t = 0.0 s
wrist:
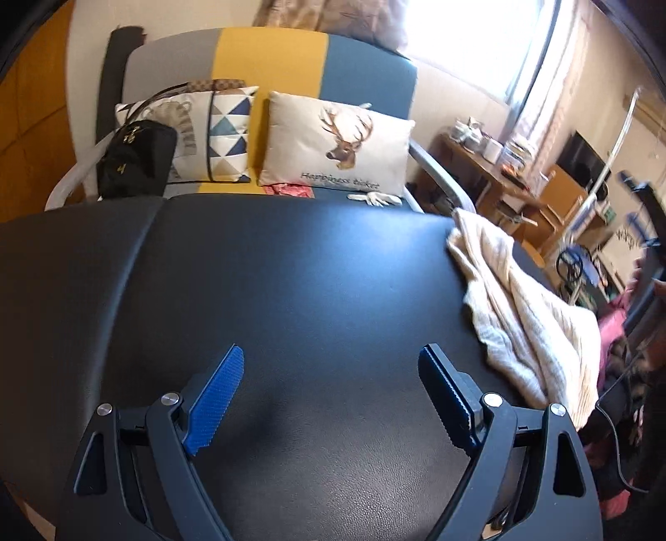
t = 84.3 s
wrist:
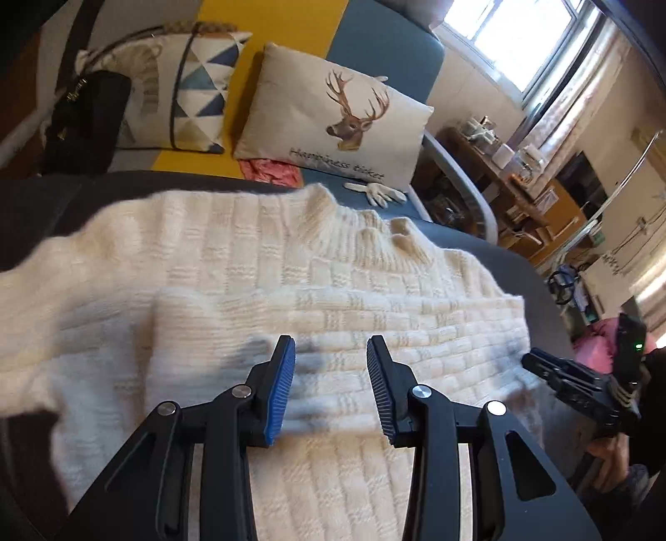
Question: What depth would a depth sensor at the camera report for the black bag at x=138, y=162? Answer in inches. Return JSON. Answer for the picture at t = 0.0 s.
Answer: {"value_in": 21.3}

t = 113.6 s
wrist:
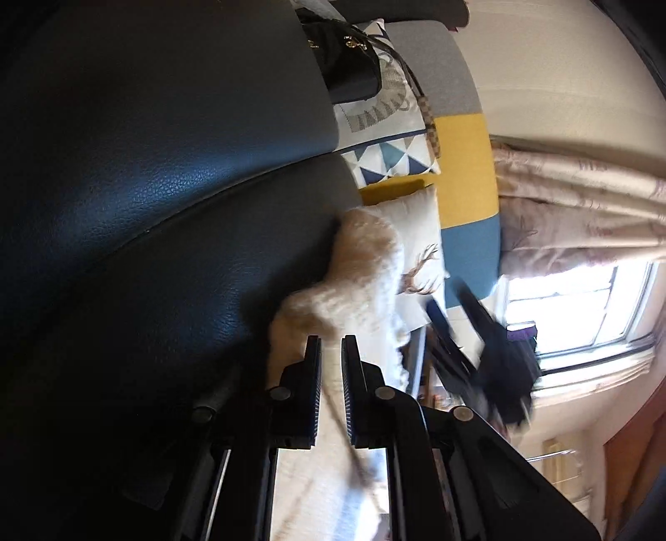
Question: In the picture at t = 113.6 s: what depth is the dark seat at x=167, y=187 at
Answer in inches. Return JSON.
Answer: {"value_in": 3.2}

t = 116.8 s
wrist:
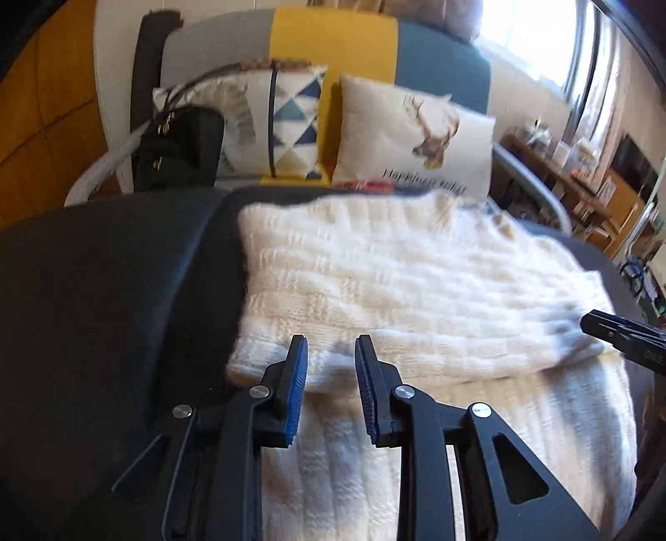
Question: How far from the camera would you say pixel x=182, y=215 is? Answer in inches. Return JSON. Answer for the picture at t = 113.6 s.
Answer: {"value_in": 3.6}

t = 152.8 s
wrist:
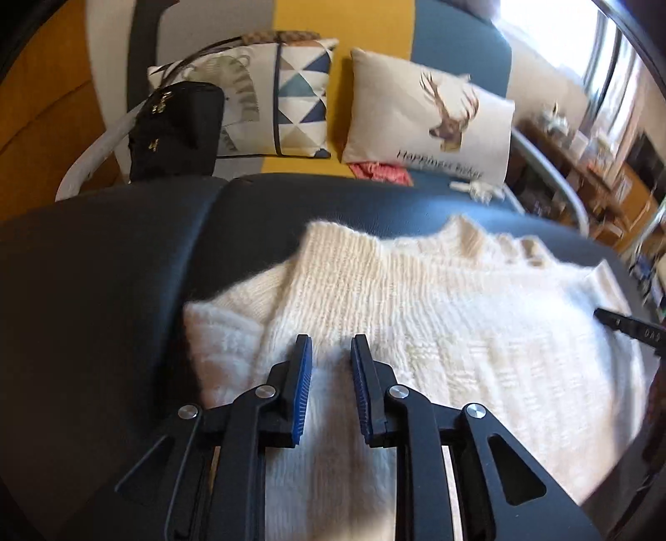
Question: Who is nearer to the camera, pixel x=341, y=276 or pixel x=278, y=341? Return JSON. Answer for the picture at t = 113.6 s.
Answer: {"value": "pixel x=278, y=341"}

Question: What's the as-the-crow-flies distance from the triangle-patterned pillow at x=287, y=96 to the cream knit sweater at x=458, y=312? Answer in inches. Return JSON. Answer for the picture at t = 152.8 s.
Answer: {"value_in": 22.0}

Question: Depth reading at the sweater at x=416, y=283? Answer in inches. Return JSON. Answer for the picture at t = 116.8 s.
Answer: {"value_in": 6.2}

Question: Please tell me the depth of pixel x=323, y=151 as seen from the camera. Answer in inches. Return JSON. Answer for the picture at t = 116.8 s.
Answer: {"value_in": 26.0}

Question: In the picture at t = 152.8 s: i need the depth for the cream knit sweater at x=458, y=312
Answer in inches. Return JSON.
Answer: {"value_in": 5.5}

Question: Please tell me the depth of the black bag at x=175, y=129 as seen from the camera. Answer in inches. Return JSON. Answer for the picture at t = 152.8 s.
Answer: {"value_in": 15.9}

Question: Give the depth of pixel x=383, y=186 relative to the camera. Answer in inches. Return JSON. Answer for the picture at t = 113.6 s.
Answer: {"value_in": 28.0}

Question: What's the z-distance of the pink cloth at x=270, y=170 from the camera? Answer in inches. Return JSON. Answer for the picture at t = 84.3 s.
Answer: {"value_in": 21.6}

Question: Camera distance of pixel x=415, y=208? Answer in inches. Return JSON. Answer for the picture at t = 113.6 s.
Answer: {"value_in": 27.2}

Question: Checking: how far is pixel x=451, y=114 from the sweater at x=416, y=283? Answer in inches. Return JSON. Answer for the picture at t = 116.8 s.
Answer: {"value_in": 26.9}

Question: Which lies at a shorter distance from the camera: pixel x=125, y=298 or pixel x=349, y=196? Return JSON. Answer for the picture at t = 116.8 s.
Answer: {"value": "pixel x=125, y=298"}

